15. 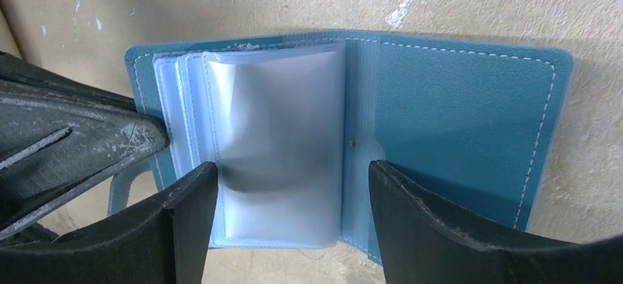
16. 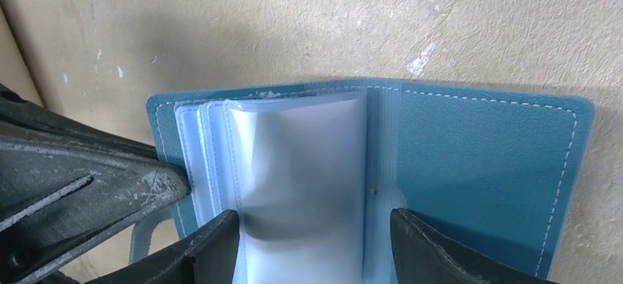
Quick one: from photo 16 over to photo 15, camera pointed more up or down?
down
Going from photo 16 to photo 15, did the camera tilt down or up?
down
